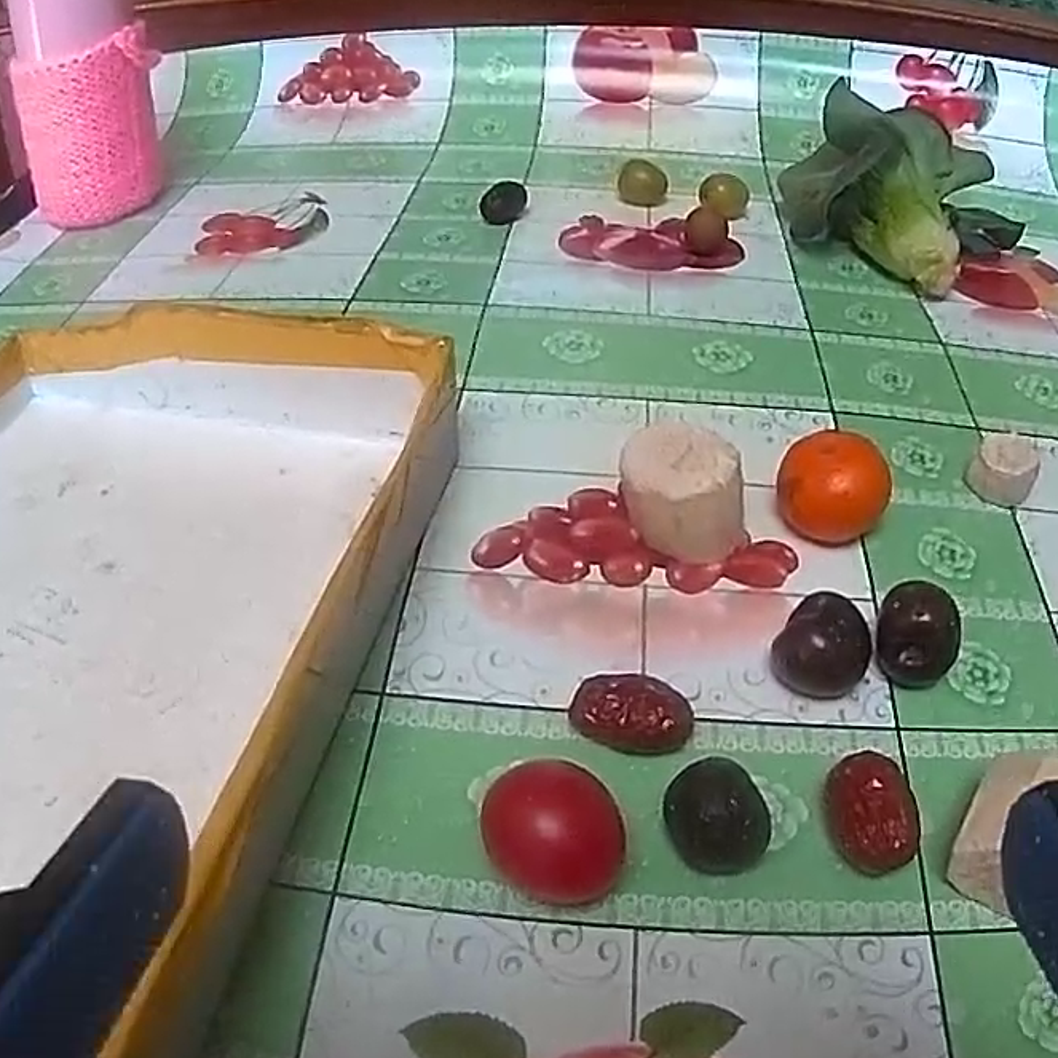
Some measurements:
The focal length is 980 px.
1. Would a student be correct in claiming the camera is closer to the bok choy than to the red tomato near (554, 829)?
no
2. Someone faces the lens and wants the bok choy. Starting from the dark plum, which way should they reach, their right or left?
left
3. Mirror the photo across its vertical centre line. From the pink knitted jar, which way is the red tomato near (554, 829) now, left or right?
left
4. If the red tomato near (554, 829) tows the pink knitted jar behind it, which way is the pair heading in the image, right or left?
right
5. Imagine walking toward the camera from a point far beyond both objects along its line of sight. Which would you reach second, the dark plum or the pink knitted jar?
the dark plum
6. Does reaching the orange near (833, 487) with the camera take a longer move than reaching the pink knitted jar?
no
